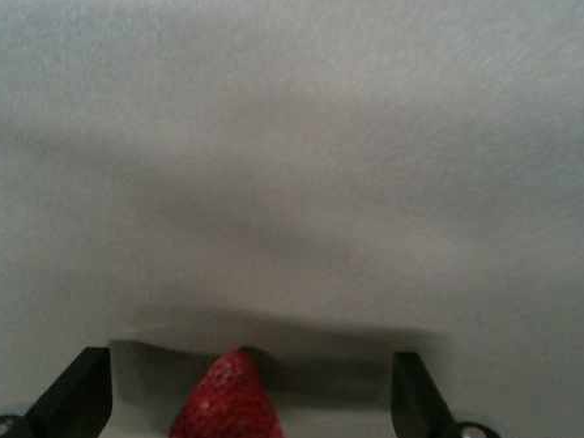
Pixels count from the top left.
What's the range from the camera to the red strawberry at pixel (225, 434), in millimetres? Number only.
131

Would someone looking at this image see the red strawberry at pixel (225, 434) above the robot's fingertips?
no

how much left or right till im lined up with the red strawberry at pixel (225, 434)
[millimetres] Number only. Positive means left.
5

